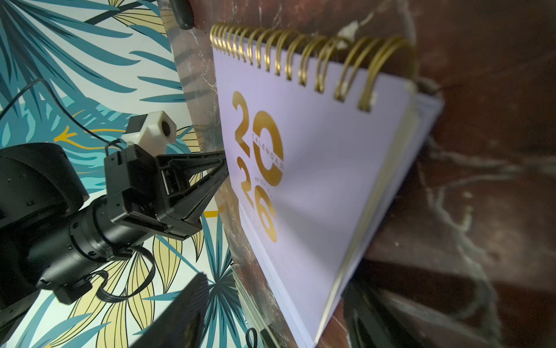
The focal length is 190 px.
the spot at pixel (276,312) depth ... 25 cm
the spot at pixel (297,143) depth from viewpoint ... 9 cm
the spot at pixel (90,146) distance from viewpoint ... 40 cm
